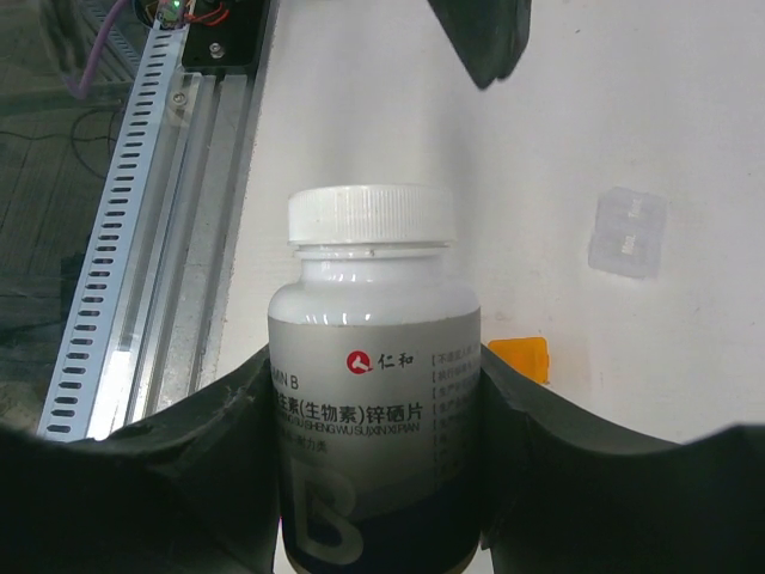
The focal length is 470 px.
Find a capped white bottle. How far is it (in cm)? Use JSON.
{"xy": [373, 360], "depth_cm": 9.1}
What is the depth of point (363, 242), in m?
0.09
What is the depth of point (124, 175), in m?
0.40
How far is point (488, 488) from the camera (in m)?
0.11
